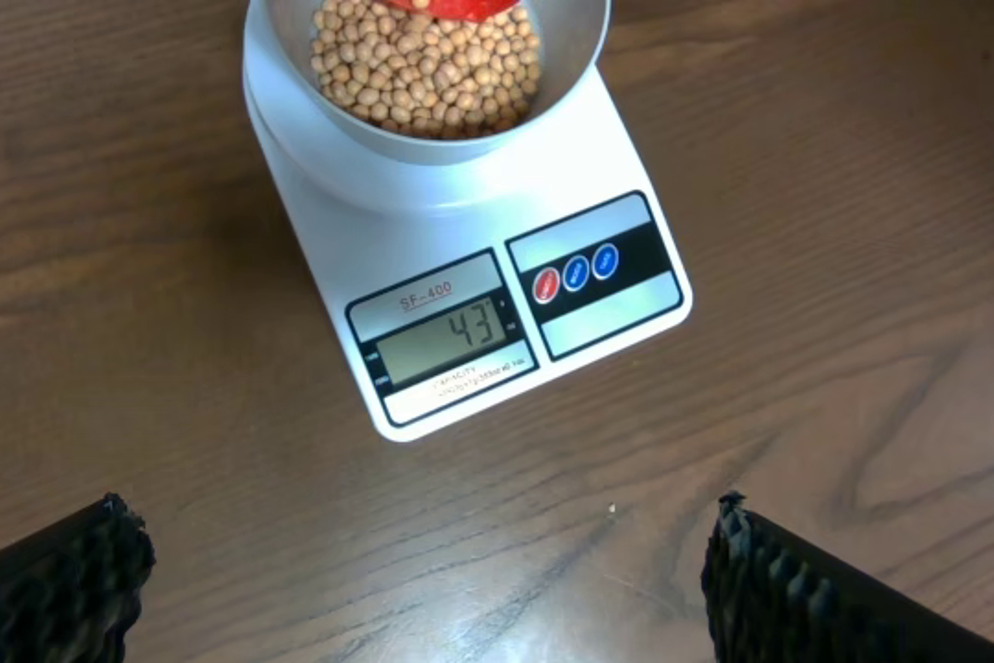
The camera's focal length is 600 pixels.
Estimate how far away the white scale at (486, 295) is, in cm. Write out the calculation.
Real span ~ 15.1 cm
Opposite edges: (296, 235), (614, 107)
Span in pixels = sqrt((614 - 296)**2 + (235 - 107)**2) = 343 px
Distance = focal length * real span / span in pixels = 600 * 15.1 / 343 = 26.4 cm
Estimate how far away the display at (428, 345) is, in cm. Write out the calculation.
Real span ~ 5.1 cm
Opposite edges: (386, 363), (498, 318)
Span in pixels = sqrt((498 - 386)**2 + (363 - 318)**2) = 121 px
Distance = focal length * real span / span in pixels = 600 * 5.1 / 121 = 25.3 cm
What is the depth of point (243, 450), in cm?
25.4
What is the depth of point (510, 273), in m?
0.25
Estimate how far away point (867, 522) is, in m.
0.28
